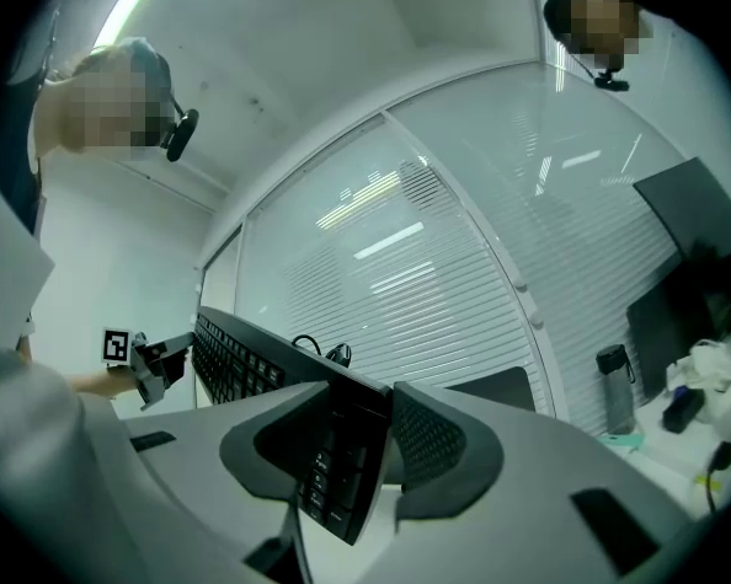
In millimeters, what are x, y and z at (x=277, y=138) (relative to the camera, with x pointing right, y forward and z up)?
(-927, 1518, 1631)

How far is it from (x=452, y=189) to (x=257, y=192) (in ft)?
4.74

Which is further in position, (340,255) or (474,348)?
(340,255)

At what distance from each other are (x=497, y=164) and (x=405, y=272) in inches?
19.03

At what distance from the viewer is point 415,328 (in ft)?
1.56

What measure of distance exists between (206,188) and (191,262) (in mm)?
990

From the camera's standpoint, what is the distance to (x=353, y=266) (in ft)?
2.08

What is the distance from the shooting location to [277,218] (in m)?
1.02

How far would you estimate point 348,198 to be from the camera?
75.6 centimetres

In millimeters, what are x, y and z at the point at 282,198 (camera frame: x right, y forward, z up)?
(-543, 1081, 614)

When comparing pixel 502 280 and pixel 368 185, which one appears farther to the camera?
pixel 368 185

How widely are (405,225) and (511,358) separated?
0.48 meters

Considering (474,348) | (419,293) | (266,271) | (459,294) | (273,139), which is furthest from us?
(273,139)

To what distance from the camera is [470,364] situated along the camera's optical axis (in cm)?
38.7

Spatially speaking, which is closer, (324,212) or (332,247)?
(332,247)

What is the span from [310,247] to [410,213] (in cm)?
44.1

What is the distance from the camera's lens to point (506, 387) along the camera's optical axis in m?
0.30

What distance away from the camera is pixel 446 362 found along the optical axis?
0.42m

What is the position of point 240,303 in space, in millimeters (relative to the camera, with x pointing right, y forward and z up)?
(-719, 951, -65)

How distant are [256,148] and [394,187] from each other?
6.523ft

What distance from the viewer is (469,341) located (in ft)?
1.33

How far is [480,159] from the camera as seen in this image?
1.618 ft

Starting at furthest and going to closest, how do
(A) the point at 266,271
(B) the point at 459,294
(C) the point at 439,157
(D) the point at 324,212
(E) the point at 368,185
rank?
(A) the point at 266,271 → (D) the point at 324,212 → (E) the point at 368,185 → (C) the point at 439,157 → (B) the point at 459,294
